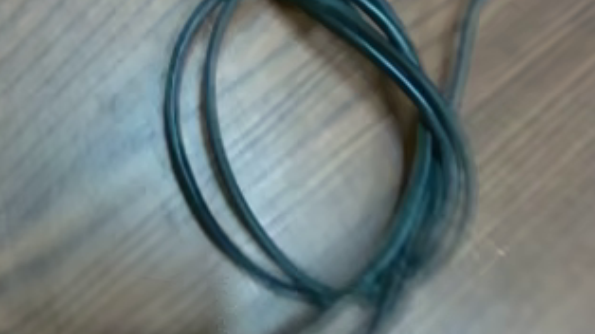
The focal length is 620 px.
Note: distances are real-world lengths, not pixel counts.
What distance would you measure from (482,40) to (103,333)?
17.4 centimetres

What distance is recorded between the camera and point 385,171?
226 millimetres

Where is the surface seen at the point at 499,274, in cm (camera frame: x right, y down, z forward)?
(7.3, 3.9, 22.9)

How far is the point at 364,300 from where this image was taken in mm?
218

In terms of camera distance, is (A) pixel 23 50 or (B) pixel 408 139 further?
(B) pixel 408 139

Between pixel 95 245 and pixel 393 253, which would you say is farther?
pixel 393 253

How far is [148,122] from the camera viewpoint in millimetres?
210

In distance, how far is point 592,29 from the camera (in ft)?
0.826

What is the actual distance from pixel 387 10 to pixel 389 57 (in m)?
0.018

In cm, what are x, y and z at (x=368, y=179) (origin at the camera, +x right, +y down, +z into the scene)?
(2.5, 0.5, 22.4)

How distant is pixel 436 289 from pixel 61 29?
161 millimetres

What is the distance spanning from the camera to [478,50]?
0.789 feet

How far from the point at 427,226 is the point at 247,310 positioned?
71mm

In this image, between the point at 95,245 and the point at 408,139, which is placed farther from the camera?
the point at 408,139

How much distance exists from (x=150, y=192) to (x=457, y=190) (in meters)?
0.110

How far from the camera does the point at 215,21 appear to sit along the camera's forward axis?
0.720 ft

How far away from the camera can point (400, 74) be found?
224 millimetres

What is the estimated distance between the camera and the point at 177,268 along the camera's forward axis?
205 mm

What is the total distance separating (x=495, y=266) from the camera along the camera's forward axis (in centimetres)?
23.0

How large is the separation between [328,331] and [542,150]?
0.106m

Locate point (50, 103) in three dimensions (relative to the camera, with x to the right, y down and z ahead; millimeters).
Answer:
(-84, -22, 204)
